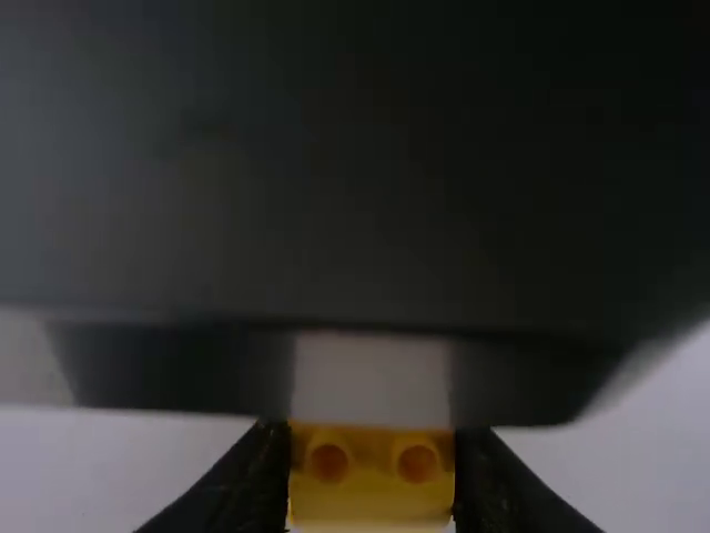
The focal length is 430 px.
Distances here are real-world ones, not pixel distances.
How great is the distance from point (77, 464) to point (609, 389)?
17.6 cm

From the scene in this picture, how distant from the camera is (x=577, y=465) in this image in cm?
14.1

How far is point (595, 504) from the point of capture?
5.55 inches

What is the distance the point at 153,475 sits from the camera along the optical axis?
0.140 m

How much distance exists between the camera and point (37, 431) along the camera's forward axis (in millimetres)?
139

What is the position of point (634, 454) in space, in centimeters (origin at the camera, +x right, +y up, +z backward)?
(8.9, -6.0, -14.1)

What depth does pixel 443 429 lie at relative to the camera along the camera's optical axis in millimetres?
85

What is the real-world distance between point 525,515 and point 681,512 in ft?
0.429

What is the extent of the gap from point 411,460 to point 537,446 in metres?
0.079

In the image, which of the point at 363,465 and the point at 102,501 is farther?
the point at 102,501

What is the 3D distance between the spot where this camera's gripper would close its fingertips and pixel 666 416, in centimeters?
11.0

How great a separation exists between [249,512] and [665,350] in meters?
0.140

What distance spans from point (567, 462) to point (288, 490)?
0.336ft

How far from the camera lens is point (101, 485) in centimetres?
14.0

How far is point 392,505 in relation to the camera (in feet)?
0.272

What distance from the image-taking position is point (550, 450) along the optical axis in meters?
0.141

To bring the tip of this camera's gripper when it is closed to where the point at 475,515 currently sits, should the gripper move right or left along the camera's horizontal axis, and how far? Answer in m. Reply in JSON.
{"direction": "right", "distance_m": 0.019}

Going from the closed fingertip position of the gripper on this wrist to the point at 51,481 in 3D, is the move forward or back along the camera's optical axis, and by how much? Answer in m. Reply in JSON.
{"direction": "forward", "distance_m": 0.045}

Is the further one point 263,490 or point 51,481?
point 51,481

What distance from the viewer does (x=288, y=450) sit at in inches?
3.25

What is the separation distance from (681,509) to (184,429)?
6.48 inches

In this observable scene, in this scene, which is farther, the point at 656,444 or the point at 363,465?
the point at 656,444

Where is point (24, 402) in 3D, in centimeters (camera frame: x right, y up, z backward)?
(-11.0, -4.3, -13.9)

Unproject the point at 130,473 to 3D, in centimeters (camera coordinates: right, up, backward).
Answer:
(-7.6, -6.6, -14.0)

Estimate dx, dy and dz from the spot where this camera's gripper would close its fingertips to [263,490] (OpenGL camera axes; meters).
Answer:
(-0.017, -0.001, 0.026)
